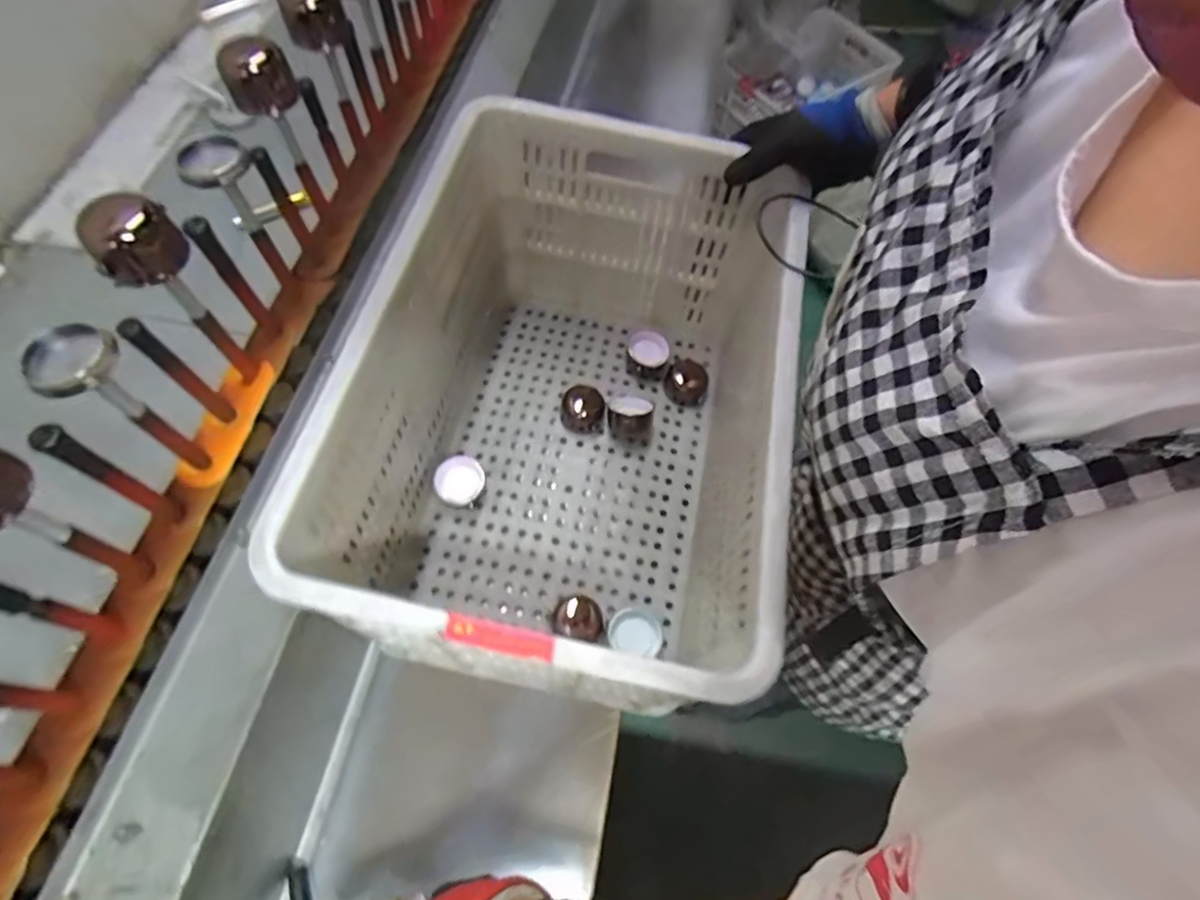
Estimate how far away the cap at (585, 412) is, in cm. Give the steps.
Edges: (582, 384), (582, 435)
Physical span ~ 6.5 cm
Span in the image = 435 - 384 = 51 px
Focal length ~ 600 px
Distance = focal length * physical span / span in the image = 600 * 6.5 / 51 = 76.5 cm
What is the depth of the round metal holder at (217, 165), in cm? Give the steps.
Edges: (175, 161), (250, 162)
Physical span ~ 6.3 cm
Span in the image = sqrt((250 - 175)**2 + (162 - 161)**2) = 75 px
Distance = focal length * physical span / span in the image = 600 * 6.3 / 75 = 50.4 cm
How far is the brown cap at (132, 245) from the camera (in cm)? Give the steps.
Edges: (78, 239), (187, 239)
Physical span ~ 7.9 cm
Span in the image = 187 - 78 = 109 px
Distance = focal length * physical span / span in the image = 600 * 7.9 / 109 = 43.5 cm
